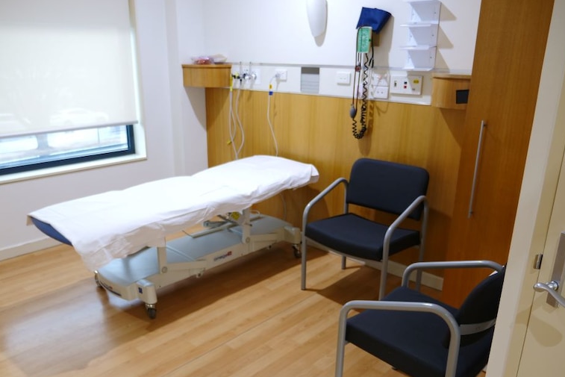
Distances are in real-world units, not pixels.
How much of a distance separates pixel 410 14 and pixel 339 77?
640 mm

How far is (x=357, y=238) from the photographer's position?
2670 millimetres

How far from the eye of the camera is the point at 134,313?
2.73m

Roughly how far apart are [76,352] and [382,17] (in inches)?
105

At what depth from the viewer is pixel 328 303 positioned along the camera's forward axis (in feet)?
9.37

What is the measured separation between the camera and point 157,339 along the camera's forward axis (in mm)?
2480

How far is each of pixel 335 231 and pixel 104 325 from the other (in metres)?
1.47

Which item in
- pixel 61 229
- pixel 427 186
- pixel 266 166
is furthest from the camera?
pixel 266 166

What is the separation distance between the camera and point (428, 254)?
9.98 ft

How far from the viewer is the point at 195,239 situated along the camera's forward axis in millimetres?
3220

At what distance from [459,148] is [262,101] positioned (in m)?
1.72

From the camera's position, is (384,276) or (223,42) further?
(223,42)

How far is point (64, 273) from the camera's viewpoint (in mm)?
3219

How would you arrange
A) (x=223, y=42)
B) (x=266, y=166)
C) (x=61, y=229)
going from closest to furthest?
(x=61, y=229), (x=266, y=166), (x=223, y=42)

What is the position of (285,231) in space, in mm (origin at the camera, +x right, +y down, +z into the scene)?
(23, 329, 3464)

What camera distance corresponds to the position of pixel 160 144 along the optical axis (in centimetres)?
423

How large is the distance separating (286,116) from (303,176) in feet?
2.11

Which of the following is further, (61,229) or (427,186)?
(427,186)

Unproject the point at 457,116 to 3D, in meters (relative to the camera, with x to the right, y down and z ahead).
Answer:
(1.06, -0.44, 2.73)

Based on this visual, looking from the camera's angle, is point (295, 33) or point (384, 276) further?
point (295, 33)

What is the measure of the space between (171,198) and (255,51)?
65.8 inches

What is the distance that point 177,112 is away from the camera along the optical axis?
418 centimetres

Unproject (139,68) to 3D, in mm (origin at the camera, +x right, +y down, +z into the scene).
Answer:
(-1237, -1042, 3932)
